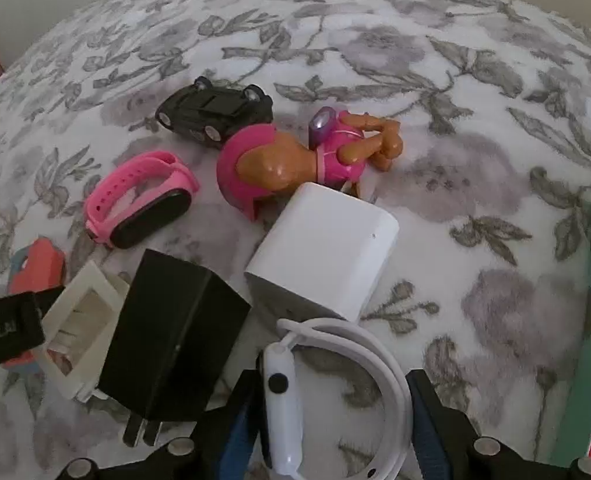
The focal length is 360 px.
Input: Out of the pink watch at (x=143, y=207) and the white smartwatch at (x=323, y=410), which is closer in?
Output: The white smartwatch
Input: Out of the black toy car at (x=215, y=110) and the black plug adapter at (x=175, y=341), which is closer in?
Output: The black plug adapter
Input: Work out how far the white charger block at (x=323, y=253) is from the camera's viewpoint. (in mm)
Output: 121 mm
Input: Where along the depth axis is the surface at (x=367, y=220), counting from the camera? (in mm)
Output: 124 mm
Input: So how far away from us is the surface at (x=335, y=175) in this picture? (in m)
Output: 0.147 m
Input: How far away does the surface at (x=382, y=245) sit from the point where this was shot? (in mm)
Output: 122 mm
